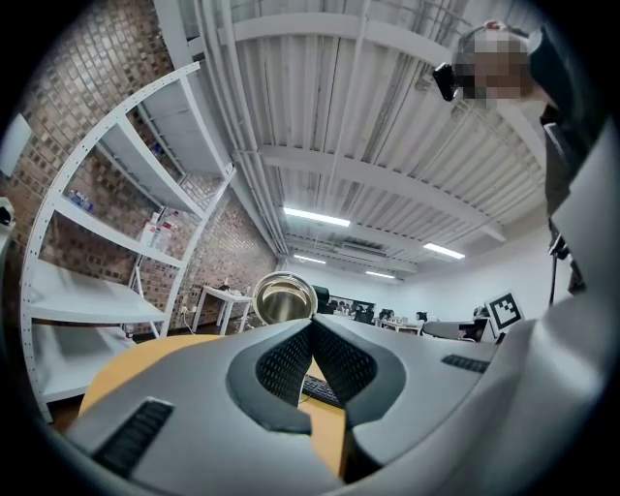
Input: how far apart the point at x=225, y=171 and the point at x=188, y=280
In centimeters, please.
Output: 149.4cm
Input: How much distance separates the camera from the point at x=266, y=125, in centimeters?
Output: 157.7cm
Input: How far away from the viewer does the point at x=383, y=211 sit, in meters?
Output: 2.714m
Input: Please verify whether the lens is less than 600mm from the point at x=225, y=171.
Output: No
